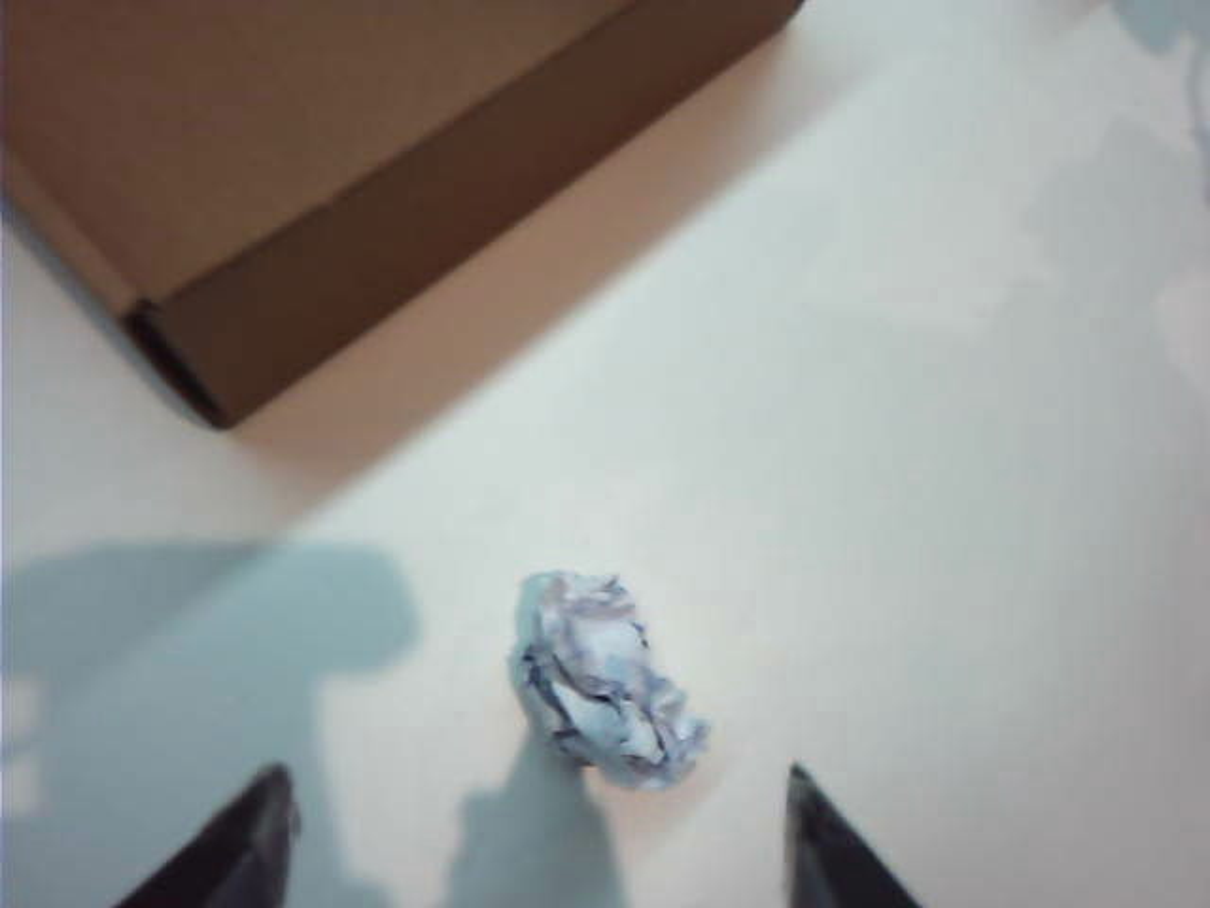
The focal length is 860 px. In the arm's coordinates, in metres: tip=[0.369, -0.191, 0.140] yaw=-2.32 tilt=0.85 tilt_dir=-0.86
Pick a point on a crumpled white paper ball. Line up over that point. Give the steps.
Crumpled white paper ball: pixel (605, 676)
Where the gripper would land: (517, 776)
Offset right in the picture ≈ 0.016 m
Offset up in the picture ≈ 0.021 m
Picture right, in the arm's axes = (cos(yaw), sin(yaw)) = (cos(-2.32), sin(-2.32)) = (-0.681, -0.732)
Picture up, in the arm's axes = (-sin(yaw), cos(yaw)) = (0.732, -0.681)
Move = offset right × picture right + offset up × picture up = 0.016 × (-0.681, -0.732) + 0.021 × (0.732, -0.681) = (0.004, -0.026) m
Goal = tip + move = (0.369, -0.191) + (0.004, -0.026) = (0.373, -0.217) m
Distance to move = √(0.004² + (-0.026)²) = 0.026 m
Lined up to begin with (within 0.02 m)? 0.026 ≥ 0.02, so no
